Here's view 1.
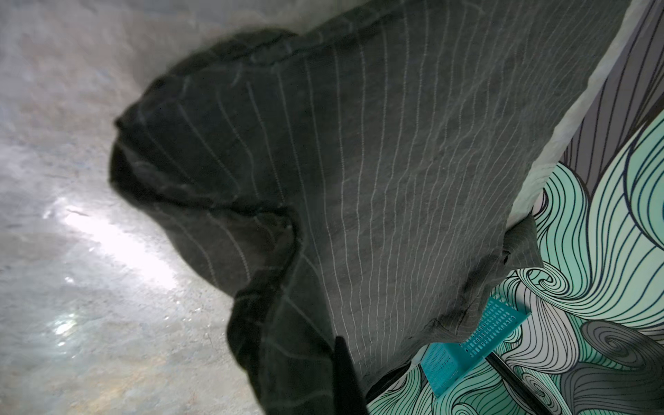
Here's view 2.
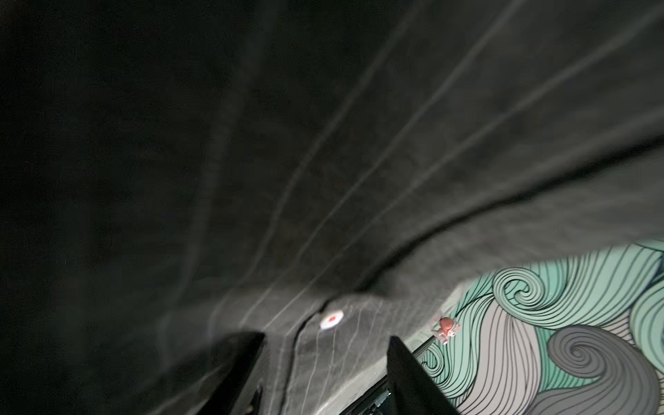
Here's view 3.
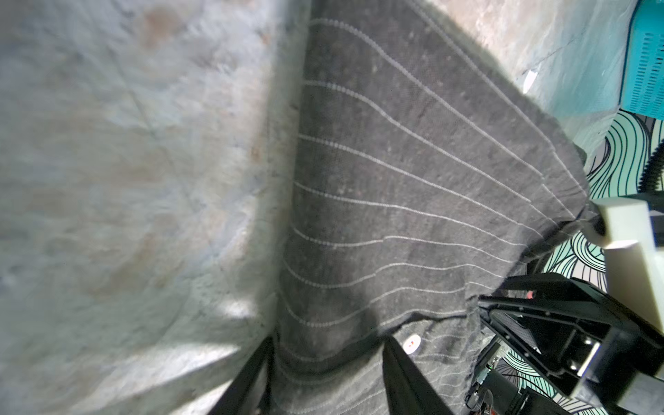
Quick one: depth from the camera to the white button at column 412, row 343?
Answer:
Roughly 4.8 inches from the viewpoint.
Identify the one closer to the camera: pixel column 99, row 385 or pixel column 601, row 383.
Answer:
Pixel column 99, row 385 is closer.
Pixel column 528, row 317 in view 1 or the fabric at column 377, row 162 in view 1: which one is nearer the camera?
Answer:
The fabric at column 377, row 162 in view 1 is nearer the lens.
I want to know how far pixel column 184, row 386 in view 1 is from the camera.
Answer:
I'd estimate 7.0 inches.
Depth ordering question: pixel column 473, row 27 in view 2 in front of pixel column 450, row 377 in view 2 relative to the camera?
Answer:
Yes
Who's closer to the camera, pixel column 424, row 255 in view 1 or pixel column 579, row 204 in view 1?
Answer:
The nearer one is pixel column 424, row 255 in view 1.
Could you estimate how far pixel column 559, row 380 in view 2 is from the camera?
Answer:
About 21.4 inches from the camera.
